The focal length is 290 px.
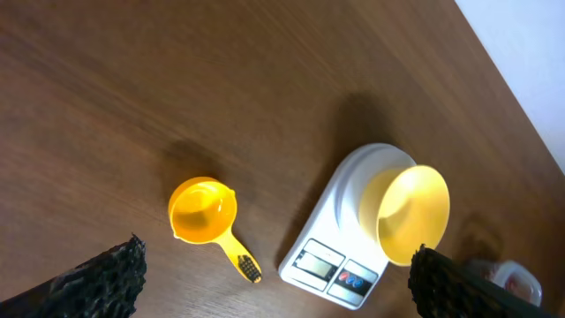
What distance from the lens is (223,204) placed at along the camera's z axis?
302 millimetres

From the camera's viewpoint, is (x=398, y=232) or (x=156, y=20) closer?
(x=156, y=20)

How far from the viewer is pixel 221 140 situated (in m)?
0.309

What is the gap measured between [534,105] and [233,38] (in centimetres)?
59.2

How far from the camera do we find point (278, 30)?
324mm

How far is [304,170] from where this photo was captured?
0.360 metres

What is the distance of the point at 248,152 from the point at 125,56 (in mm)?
150

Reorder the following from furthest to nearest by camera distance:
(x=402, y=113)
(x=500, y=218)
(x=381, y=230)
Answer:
(x=500, y=218) > (x=402, y=113) > (x=381, y=230)

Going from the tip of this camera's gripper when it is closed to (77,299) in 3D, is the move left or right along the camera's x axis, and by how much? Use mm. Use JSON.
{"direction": "left", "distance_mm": 46}

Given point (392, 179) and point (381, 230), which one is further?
point (381, 230)

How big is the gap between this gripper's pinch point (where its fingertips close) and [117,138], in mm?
235

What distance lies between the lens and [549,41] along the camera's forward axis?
0.426m

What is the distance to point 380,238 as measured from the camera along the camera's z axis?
0.366 metres

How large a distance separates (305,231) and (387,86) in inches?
9.17

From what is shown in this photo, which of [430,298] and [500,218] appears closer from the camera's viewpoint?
[430,298]

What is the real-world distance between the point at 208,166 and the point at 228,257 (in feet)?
0.355

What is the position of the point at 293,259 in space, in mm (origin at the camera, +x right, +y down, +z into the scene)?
(13, 121, 346)

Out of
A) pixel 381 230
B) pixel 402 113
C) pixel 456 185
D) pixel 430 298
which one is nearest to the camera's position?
pixel 430 298

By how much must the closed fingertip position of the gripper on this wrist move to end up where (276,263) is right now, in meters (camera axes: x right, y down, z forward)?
(-0.007, 0.096, 0.262)

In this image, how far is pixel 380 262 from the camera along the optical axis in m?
0.405

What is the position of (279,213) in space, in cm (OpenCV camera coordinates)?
(-0.4, 6.6, 35.1)

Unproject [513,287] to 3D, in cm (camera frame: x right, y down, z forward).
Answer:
(44.3, 24.6, 54.5)

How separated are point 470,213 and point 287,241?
38.7 centimetres

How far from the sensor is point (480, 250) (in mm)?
562

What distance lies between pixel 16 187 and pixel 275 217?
24.7 centimetres

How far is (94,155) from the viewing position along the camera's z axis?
0.259m

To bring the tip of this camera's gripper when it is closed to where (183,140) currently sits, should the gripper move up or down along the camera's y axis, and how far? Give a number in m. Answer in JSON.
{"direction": "up", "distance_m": 0.052}
